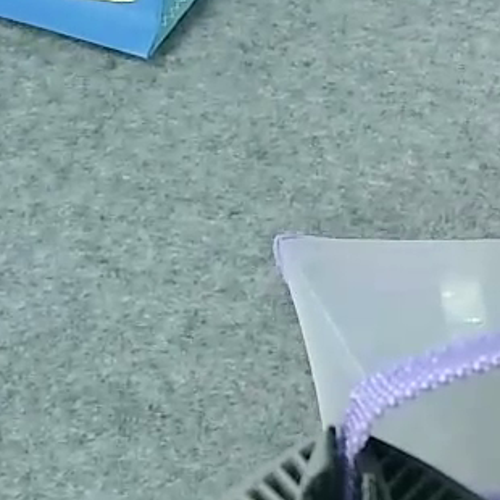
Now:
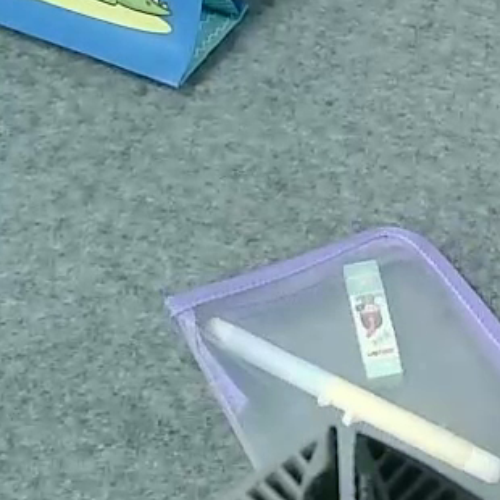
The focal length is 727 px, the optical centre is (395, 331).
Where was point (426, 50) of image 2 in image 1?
[405, 2]
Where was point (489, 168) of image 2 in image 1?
[478, 121]
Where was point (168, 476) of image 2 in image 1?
[162, 462]
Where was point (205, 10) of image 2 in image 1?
out of view
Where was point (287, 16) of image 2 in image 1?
out of view
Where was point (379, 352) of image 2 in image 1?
moved
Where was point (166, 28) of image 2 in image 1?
out of view
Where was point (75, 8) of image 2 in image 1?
out of view
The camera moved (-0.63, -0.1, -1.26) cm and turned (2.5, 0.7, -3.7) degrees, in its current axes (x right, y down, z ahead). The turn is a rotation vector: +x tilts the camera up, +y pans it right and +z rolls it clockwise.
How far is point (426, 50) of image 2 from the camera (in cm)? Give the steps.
Same point in image 1: (405, 2)
Lens distortion: small
Without the rotation = (405, 2) rotated by (-2.5, -0.7, 3.7) degrees = (416, 41)
Shift in x = 416 − 426 = -10 px
Pixels from centre = 416 − 395 = 21 px
Depth = (focal length × move right − pixels from centre × move ahead) ÷ shift = (727 × (-0.63) − 21 × (-1.26)) ÷ (-10) = (-458.01 − (-26.46)) ÷ (-10) = -431.55 ÷ (-10) = 43.2 cm
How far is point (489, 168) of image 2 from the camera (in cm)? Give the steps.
Same point in image 1: (478, 121)
Lens distortion: small
Without the rotation = (478, 121) rotated by (-2.5, -0.7, 3.7) degrees = (480, 161)
Shift in x = 480 − 489 = -9 px, too small to triangulate
Depth by eye ≈ 39.0 cm
